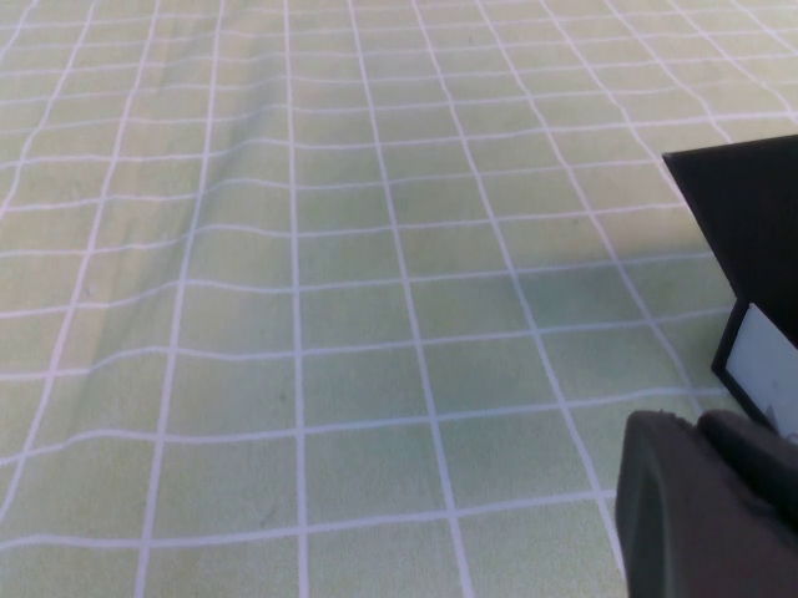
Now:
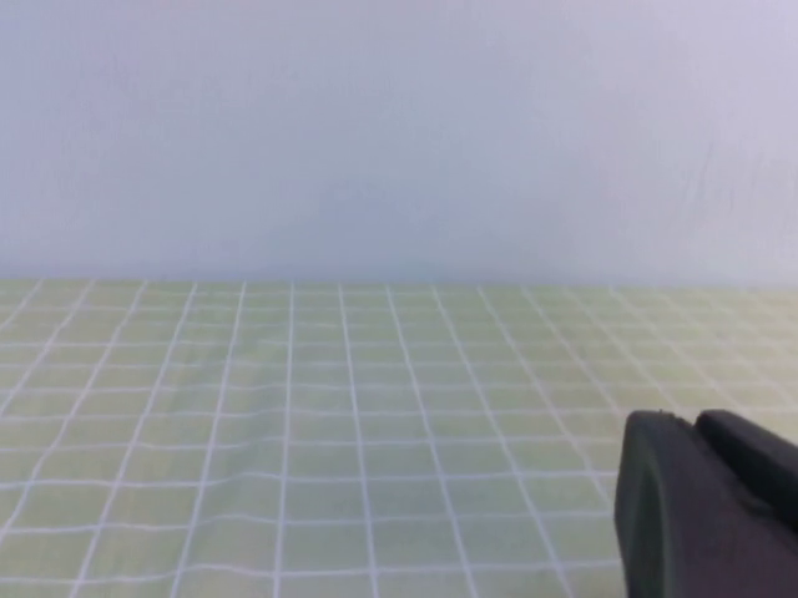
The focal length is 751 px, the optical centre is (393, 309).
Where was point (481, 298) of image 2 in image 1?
out of view
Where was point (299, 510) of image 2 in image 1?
[309, 177]
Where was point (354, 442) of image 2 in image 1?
[364, 110]
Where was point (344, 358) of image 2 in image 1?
[348, 24]
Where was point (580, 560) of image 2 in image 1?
[608, 209]
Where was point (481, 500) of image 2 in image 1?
[503, 159]
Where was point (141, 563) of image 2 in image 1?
[148, 232]
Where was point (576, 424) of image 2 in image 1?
[609, 78]
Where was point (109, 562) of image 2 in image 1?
[114, 232]
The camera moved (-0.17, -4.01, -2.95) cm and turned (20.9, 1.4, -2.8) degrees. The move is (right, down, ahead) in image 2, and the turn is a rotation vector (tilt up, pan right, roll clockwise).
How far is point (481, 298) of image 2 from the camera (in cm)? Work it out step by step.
In image 1: out of view, so can't triangulate
Estimated depth ≈ 76.9 cm
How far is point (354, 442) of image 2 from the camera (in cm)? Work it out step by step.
In image 1: (364, 110)
Lens distortion: small
Corrected for the turn = (364, 110) rotated by (-20.9, -1.4, 2.8) degrees = (349, 387)
Disparity in y = 387 - 442 = -55 px
Pixels from centre = 387 - 309 = 78 px
Depth = (focal length * move down - pixels from centre * move ahead) / disparity = (751 * (-4.01) - 78 * (-2.95)) / (-55) = (-3011.51 - (-230.1)) / (-55) = -2781.41 / (-55) = 50.6 cm
